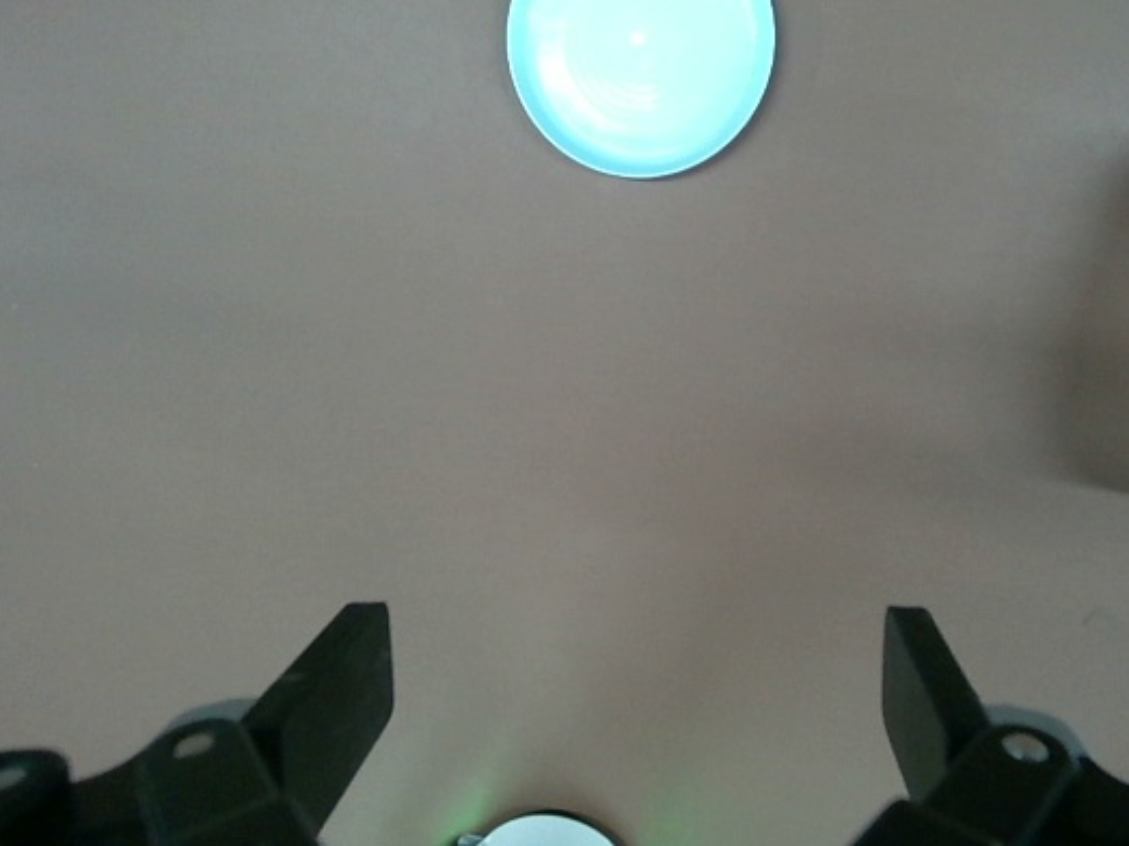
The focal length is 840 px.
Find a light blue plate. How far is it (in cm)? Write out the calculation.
Location: (642, 31)
Opposite edges: (508, 37), (773, 37)
Apparent size = 773 - 508 = 265 px
Actual size ≈ 18.4 cm
Distance = focal length · actual size / apparent size = 840 · 18.4 / 265 = 58.3 cm
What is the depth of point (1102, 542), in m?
0.631
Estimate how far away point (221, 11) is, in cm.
60.5
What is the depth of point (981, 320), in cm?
60.8
